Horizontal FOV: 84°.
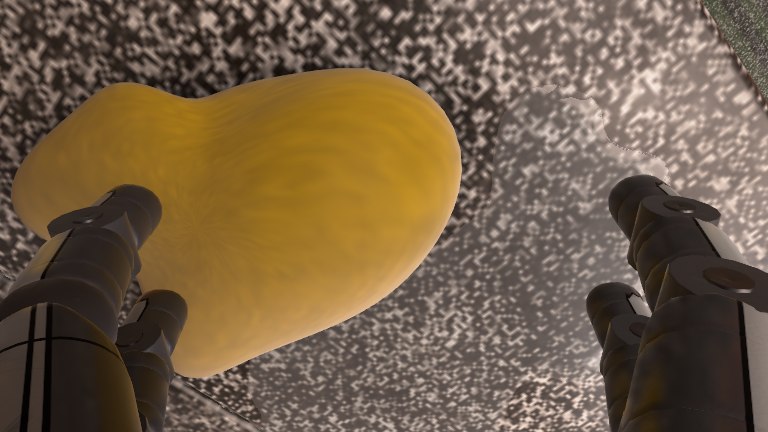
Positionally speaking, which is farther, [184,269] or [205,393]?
[205,393]

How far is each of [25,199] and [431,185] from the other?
0.18 metres

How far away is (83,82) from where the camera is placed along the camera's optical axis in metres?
0.19

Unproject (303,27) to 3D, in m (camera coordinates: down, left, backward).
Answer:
(-0.080, 0.034, -0.183)

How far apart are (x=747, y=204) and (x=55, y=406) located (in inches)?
10.99

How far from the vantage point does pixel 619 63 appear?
189mm

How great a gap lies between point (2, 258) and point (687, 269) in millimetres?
303

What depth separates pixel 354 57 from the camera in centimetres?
18.8

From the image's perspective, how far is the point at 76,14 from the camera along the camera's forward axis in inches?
7.14

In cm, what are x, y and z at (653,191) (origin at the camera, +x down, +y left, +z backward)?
(-0.6, -7.0, -11.1)

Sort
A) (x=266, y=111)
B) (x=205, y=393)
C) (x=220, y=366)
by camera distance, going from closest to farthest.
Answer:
(x=266, y=111) < (x=220, y=366) < (x=205, y=393)

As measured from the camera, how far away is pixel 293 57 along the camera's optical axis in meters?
0.19

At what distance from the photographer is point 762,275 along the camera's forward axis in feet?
0.24

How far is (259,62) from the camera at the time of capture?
0.621 feet

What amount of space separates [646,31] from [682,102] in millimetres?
38

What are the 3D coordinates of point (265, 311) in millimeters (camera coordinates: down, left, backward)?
(44, 54, -197)

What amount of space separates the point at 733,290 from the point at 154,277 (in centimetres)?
21.3

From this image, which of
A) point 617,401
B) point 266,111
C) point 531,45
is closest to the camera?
point 617,401

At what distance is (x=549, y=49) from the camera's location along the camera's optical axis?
0.612 feet

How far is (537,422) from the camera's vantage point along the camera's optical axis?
283 millimetres

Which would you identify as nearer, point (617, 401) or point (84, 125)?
point (617, 401)

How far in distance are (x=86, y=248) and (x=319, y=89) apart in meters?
0.09

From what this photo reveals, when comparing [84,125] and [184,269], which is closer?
[84,125]
